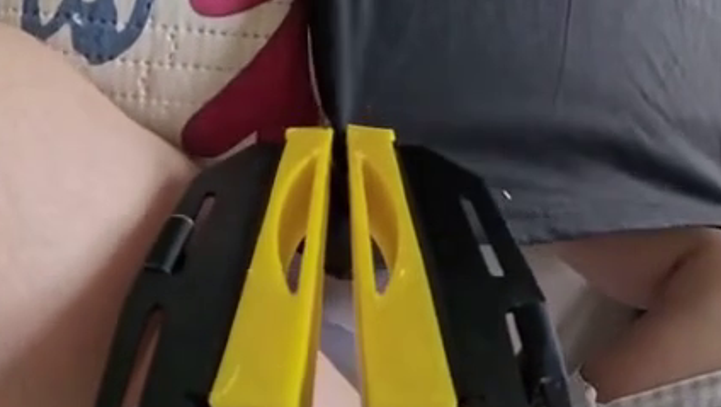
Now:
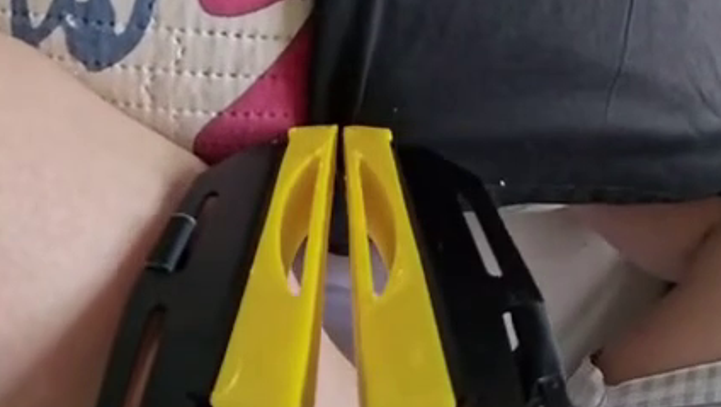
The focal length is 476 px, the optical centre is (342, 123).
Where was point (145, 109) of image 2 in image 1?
[140, 101]
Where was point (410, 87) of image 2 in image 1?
[376, 86]
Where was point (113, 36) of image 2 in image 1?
[114, 33]
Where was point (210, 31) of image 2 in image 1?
[199, 29]
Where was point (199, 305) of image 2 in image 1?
on the gripper
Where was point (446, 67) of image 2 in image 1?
[404, 65]
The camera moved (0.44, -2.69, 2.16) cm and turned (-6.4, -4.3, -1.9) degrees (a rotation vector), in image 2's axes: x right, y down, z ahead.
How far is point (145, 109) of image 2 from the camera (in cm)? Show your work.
Match in image 1: (140, 101)
Lens distortion: too large to triangulate
Depth by eye ≈ 15.6 cm
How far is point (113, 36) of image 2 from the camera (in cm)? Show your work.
Match in image 1: (114, 33)
Lens distortion: too large to triangulate
Depth by eye ≈ 14.8 cm
